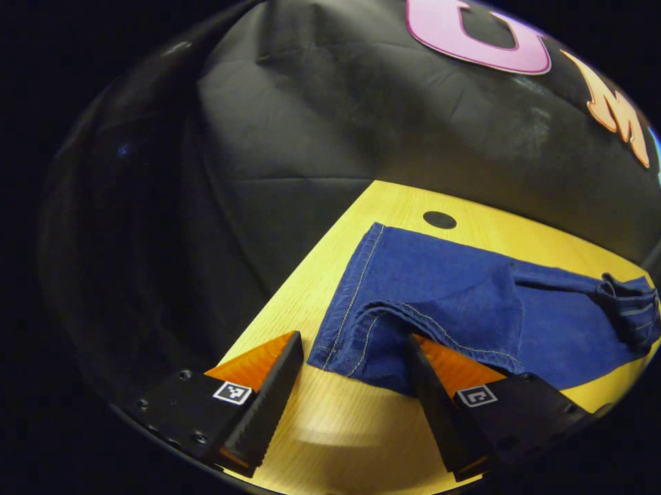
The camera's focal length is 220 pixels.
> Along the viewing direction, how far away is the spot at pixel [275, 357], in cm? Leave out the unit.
10.5
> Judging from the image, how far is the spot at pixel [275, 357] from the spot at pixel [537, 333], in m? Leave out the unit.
0.224
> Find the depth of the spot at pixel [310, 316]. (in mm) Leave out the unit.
177
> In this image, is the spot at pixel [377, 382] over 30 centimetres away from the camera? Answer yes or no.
No.
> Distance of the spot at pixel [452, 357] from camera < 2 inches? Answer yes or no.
No.
